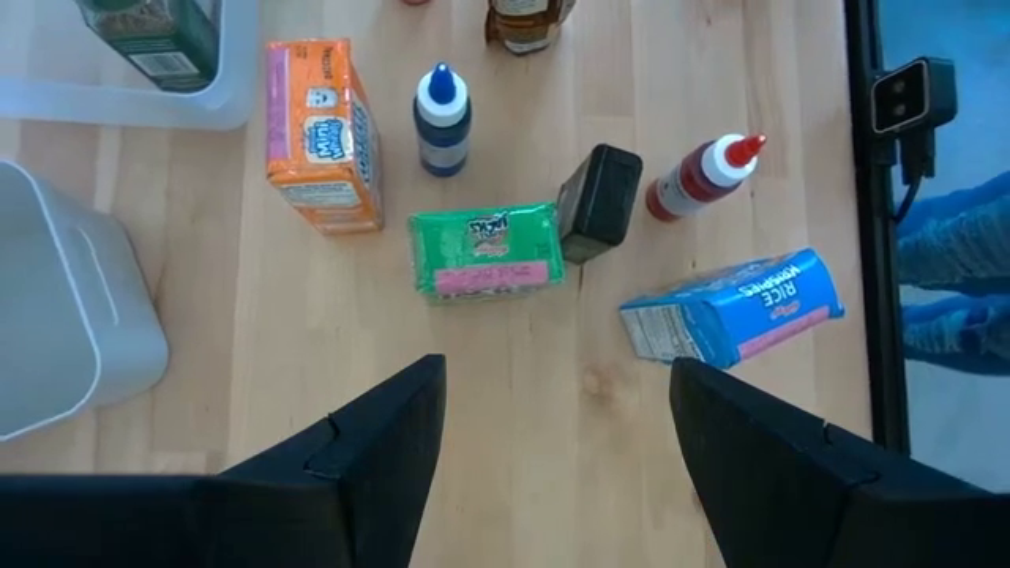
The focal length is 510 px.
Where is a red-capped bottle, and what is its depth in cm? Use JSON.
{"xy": [717, 166], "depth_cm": 29.5}
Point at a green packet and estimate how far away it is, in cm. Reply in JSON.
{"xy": [485, 250], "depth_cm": 24.0}
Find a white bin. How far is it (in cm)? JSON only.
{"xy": [100, 341], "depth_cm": 26.0}
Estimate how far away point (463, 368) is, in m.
0.358
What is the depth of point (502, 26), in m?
0.351
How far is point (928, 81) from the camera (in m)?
0.363
